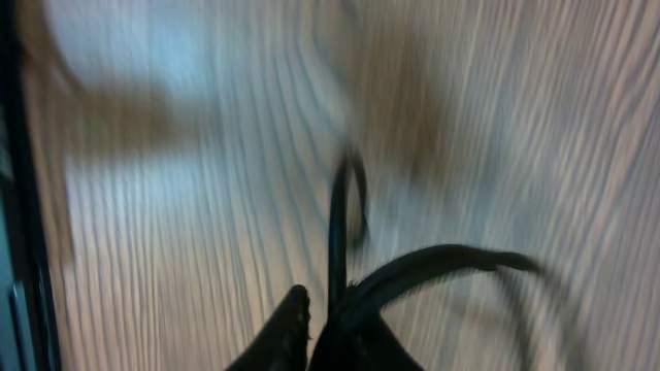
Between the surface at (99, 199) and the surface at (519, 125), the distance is 27 centimetres.
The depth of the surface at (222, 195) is 21 centimetres.
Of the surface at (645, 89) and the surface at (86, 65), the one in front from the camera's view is the surface at (645, 89).
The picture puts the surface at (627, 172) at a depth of 18 centimetres.
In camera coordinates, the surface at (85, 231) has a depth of 23 centimetres.
